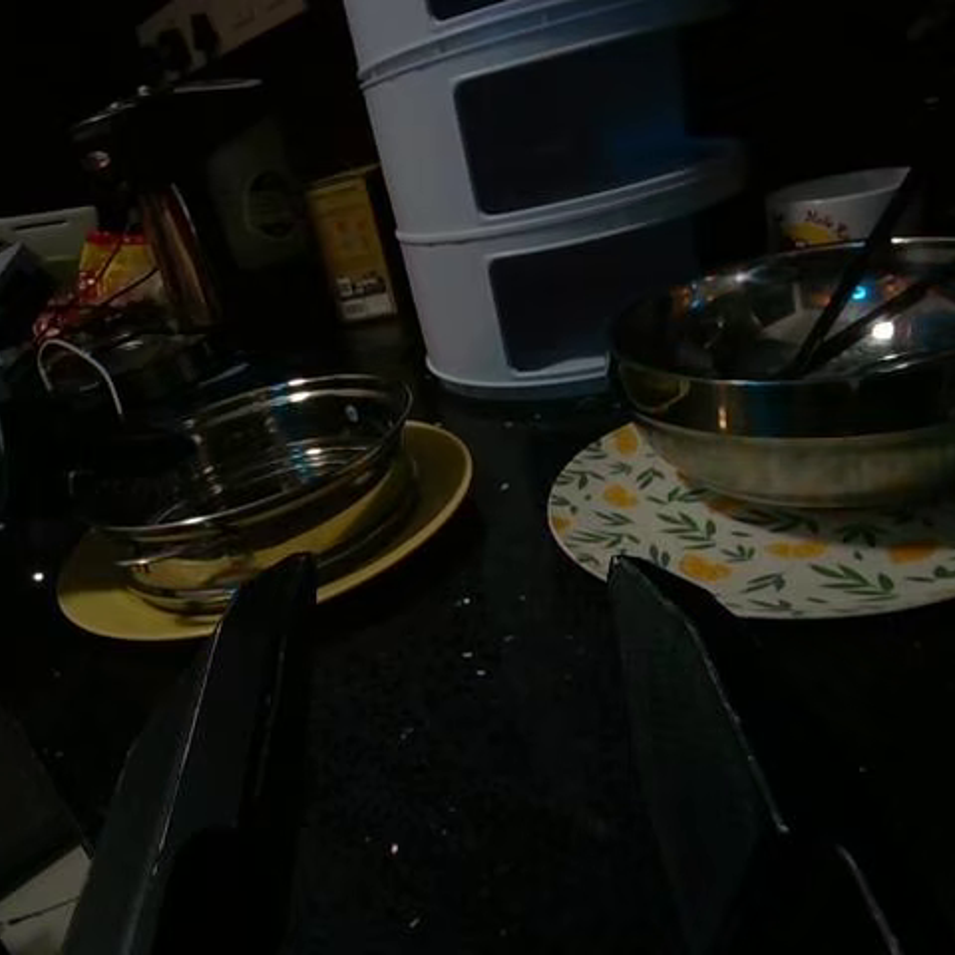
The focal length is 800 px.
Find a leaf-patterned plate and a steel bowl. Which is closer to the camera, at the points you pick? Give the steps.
Leaf-patterned plate: pixel (770, 562), depth ≈ 28.3 cm
Steel bowl: pixel (271, 462), depth ≈ 43.5 cm
Depths: 28.3 < 43.5
Closer to the camera: leaf-patterned plate
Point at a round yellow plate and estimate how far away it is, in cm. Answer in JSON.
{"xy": [94, 597], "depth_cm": 38.1}
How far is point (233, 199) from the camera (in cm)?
74.2
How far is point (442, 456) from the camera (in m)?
0.420
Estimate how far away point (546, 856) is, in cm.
20.9
